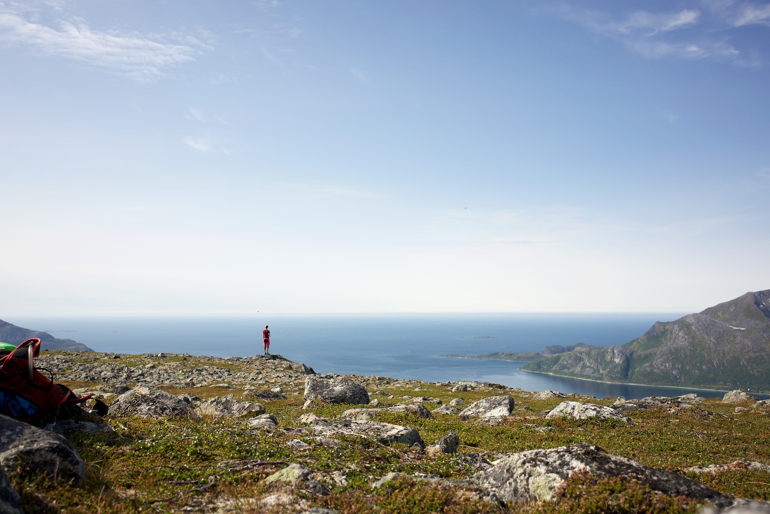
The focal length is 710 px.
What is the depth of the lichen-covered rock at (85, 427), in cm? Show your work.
Edge pixels: (51, 429), (110, 426)
Real size: about 21.3 cm
Size in the image = sqrt((110 - 51)^2 + (429 - 426)^2) = 59 px
Distance = focal length * real size / size in the image = 710 * 21.3 / 59 = 256.3 cm
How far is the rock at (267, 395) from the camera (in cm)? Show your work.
Edge pixels: (242, 394), (286, 397)
Real size: about 30.6 cm
Size in the image = sqrt((286 - 242)^2 + (397 - 394)^2) = 44 px
Distance = focal length * real size / size in the image = 710 * 30.6 / 44 = 493.8 cm
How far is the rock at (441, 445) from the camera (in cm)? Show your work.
Edge pixels: (429, 455), (458, 436)
Real size: about 11.8 cm
Size in the image = sqrt((458 - 429)^2 + (455 - 436)^2) = 35 px
Distance = focal length * real size / size in the image = 710 * 11.8 / 35 = 239.4 cm
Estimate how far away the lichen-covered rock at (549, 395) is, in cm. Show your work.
Edge pixels: (533, 398), (565, 396)
Real size: about 41.5 cm
Size in the image = sqrt((565 - 533)^2 + (398 - 396)^2) = 32 px
Distance = focal length * real size / size in the image = 710 * 41.5 / 32 = 920.8 cm
